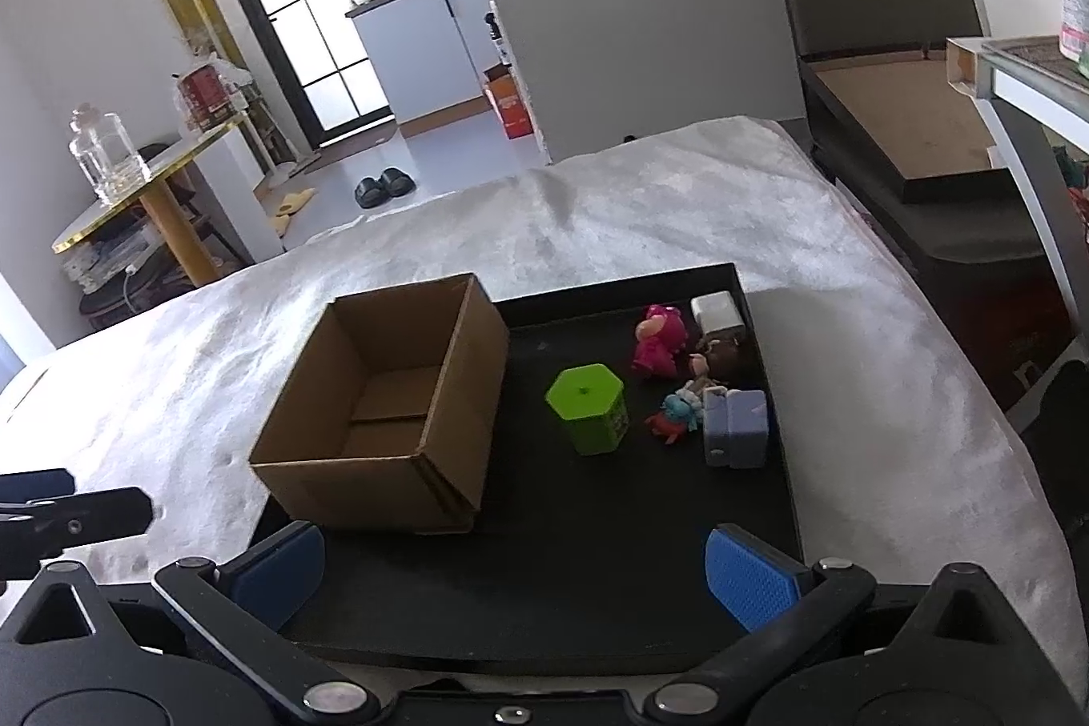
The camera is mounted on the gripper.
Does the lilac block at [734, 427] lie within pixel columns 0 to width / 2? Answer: No.
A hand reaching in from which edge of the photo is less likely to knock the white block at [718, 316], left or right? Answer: Left.
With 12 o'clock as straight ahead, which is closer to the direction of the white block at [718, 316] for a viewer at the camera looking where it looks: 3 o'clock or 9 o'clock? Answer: 3 o'clock.
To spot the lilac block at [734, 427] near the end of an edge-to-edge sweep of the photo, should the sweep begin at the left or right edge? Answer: Left.
